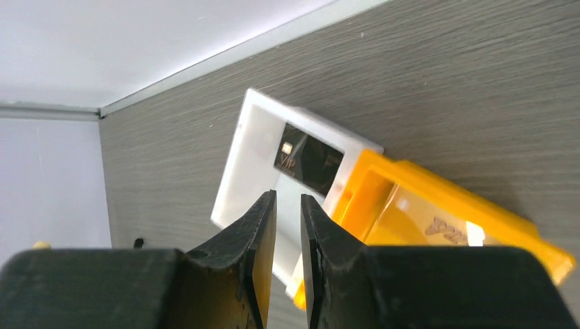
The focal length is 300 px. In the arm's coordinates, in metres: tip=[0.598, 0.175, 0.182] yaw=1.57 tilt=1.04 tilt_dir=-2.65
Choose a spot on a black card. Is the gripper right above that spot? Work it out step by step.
Black card: pixel (308, 160)
Where the gripper would land: (349, 189)
Gap right in the image: about -0.071 m
Gap up in the image: about 0.019 m
Image right, in the arm's axes = (cos(yaw), sin(yaw)) = (cos(1.57), sin(1.57)) = (0.001, 1.000)
Image up, in the arm's axes = (-sin(yaw), cos(yaw)) = (-1.000, 0.001)
Move = gap right * image right + gap up * image up = -0.071 * (0.001, 1.000) + 0.019 * (-1.000, 0.001) = (-0.019, -0.071) m
Target = tip + move = (0.598, 0.175) + (-0.019, -0.071) = (0.579, 0.104) m
Length of the move = sqrt((-0.019)^2 + (-0.071)^2) = 0.073 m
Lined up (within 0.02 m)? 0.073 >= 0.02, so no
